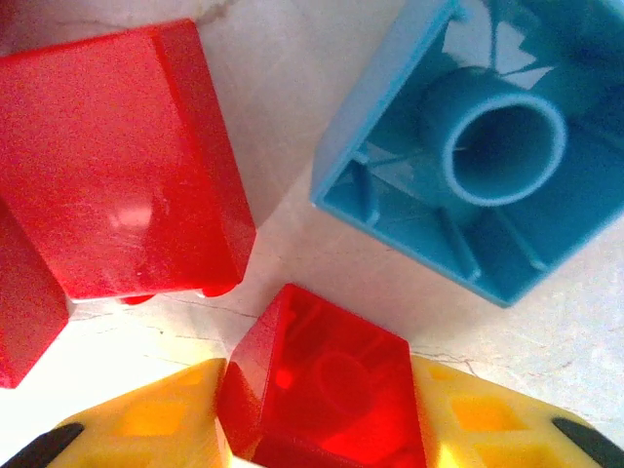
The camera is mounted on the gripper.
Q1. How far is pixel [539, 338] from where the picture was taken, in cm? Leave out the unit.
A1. 8.6

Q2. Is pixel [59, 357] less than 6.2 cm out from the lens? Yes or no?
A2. no

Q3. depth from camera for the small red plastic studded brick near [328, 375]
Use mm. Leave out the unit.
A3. 68

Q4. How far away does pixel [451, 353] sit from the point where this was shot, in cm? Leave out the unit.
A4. 9.1

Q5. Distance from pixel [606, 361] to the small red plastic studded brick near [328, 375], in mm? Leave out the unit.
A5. 70

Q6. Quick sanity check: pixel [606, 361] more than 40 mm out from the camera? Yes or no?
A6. yes

